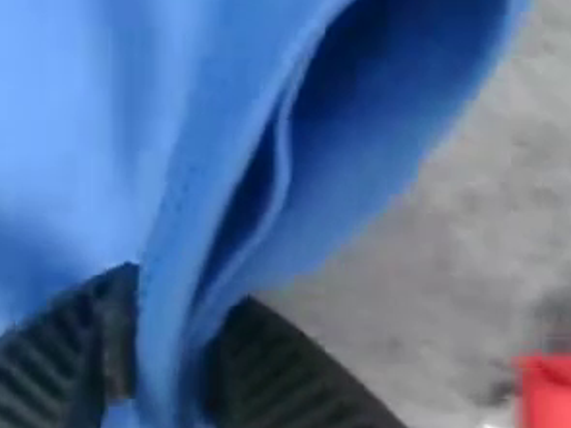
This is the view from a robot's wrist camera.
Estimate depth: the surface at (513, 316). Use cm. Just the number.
17.4
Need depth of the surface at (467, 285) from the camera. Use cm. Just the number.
17.0
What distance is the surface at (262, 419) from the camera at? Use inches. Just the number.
4.1
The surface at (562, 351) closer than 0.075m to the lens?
nope
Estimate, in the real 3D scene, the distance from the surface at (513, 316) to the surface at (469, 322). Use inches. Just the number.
0.3
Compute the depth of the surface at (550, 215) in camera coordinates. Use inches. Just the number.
6.3
